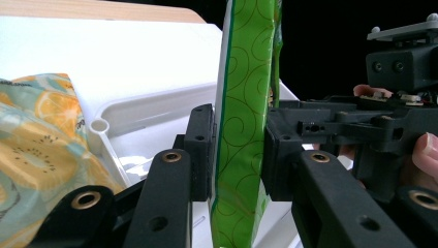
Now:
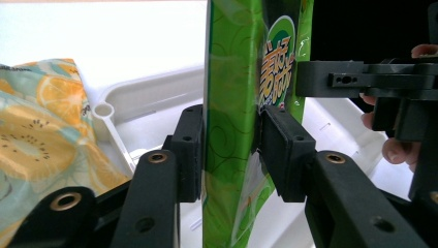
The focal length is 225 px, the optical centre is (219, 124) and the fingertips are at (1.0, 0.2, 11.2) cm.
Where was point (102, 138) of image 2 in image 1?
[95, 151]
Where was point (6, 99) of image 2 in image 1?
[21, 116]
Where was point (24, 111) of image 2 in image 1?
[37, 127]
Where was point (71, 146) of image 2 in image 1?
[73, 159]
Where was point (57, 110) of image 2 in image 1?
[53, 123]
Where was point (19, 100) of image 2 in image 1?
[30, 117]
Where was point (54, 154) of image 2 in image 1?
[58, 166]
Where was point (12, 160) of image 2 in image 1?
[24, 171]
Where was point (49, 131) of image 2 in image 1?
[55, 146]
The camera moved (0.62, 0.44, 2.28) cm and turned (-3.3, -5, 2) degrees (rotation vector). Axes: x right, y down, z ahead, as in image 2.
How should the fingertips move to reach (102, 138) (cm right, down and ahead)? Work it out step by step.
In image 1: (95, 151)
Lens distortion: small
With the camera's turn undone = (95, 151) rotated by (3.3, 5, -2) degrees = (121, 141)
Disparity in x = 121 - 102 = 19 px
Pixels from centre = 121 - 219 = -98 px
Depth = (focal length · move right - pixels from centre · move ahead) / disparity = (225 · 0.62 - (-98) · 2.28) / 19 = (139.5 - (-223.44)) / 19 = 362.94 / 19 = 19.1 cm
Right of the camera = (x - centre x) · depth / focal length = (102 - 219) · 19.1 / 225 = -9.9 cm
Down from the camera = (y - centre y) · depth / focal length = (138 - 124) · 19.1 / 225 = 1.2 cm
Offset = (right, down, depth) - fingertips = (-9.9, 1.2, 19.1) - (1.0, 0.2, 11.2) = (-10.9, 1.0, 7.9) cm
Between the fingers? no
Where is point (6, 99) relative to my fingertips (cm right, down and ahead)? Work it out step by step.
In image 1: (21, 116)
Lens distortion: small
With the camera's turn undone = (21, 116) rotated by (3.3, 5, -2) degrees = (53, 110)
Disparity in x = 53 - 6 = 47 px
Pixels from centre = 53 - 219 = -166 px
Depth = (focal length · move right - pixels from centre · move ahead) / disparity = (225 · 0.62 - (-166) · 2.28) / 47 = (139.5 - (-378.48)) / 47 = 517.98 / 47 = 11.0 cm
Right of the camera = (x - centre x) · depth / focal length = (6 - 219) · 11.0 / 225 = -10.4 cm
Down from the camera = (y - centre y) · depth / focal length = (99 - 124) · 11.0 / 225 = -1.2 cm
Offset = (right, down, depth) - fingertips = (-10.4, -1.2, 11.0) - (1.0, 0.2, 11.2) = (-11.4, -1.4, -0.2) cm
Between the fingers? no
